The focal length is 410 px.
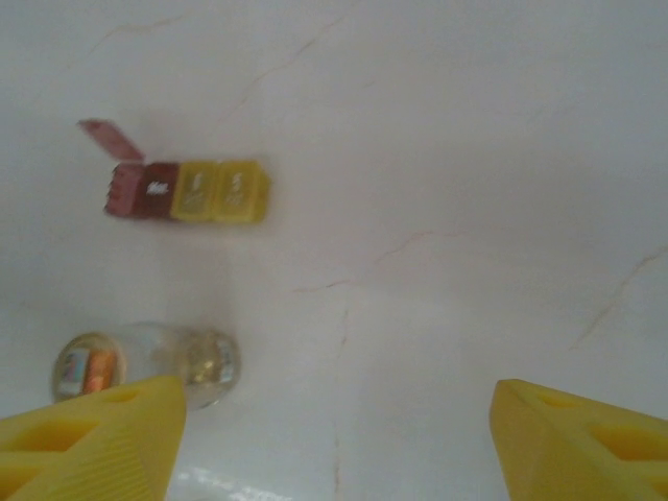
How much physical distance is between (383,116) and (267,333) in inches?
6.29

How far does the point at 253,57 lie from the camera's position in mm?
309

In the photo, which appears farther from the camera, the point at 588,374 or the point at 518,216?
the point at 518,216

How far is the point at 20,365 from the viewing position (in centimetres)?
30.0

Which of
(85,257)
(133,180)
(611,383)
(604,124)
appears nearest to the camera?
(611,383)

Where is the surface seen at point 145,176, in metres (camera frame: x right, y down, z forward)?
(-0.128, -0.051, 0.280)

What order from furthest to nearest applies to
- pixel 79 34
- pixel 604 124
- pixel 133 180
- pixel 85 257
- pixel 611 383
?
pixel 79 34
pixel 85 257
pixel 133 180
pixel 604 124
pixel 611 383

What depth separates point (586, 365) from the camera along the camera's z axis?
0.689ft

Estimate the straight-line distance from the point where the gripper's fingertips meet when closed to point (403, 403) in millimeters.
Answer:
149

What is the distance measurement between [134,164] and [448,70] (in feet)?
0.73

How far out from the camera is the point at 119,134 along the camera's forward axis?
260 millimetres

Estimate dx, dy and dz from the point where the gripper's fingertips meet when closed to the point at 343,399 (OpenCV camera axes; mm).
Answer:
(6, 52, 143)

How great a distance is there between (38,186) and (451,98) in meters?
0.33

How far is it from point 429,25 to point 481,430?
257mm

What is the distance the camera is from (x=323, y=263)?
0.26 m

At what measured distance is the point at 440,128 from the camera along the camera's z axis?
259 millimetres

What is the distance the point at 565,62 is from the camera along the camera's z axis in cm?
24.9

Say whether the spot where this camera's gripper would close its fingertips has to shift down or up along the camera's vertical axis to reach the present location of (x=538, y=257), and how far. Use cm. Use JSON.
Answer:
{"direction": "up", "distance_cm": 3.0}

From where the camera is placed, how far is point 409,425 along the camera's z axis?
22.5cm

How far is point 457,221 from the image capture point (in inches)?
9.59

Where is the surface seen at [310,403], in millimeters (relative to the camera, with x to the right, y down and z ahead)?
(-13, 90, 240)

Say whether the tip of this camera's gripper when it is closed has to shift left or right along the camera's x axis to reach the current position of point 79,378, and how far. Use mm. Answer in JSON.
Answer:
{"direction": "left", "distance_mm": 109}

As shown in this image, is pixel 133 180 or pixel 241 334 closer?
pixel 241 334

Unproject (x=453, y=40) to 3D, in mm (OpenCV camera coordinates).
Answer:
(81, -140, 271)

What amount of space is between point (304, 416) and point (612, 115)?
0.822ft

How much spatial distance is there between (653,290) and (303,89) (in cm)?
24.5

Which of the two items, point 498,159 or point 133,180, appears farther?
point 133,180
